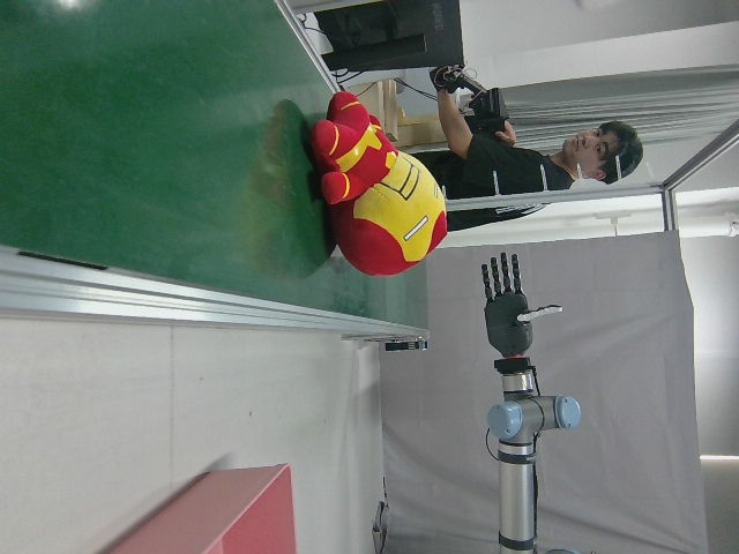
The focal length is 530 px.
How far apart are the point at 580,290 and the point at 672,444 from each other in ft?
1.66

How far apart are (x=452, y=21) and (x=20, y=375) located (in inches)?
44.16

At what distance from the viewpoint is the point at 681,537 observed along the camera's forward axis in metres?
1.49

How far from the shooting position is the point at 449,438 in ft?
5.42

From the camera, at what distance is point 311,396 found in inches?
41.94

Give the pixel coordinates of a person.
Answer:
[520,156]

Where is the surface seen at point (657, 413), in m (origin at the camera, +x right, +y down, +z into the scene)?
(0.829, 0.395, 1.538)

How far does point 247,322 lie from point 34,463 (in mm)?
228

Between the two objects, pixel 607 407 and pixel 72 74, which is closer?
pixel 72 74

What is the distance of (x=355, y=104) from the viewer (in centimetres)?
51.8

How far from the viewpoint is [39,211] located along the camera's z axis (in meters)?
0.19

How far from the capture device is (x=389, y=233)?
541 mm

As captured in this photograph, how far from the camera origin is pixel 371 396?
5.228 feet

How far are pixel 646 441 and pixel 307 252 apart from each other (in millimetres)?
1444

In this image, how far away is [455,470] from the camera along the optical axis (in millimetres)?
1638

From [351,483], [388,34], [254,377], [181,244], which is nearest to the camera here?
[181,244]

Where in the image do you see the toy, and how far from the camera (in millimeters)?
[375,191], 526 millimeters

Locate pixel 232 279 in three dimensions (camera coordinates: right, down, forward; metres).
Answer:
(-0.086, 0.002, 0.333)

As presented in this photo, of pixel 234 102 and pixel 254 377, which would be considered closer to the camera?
pixel 234 102
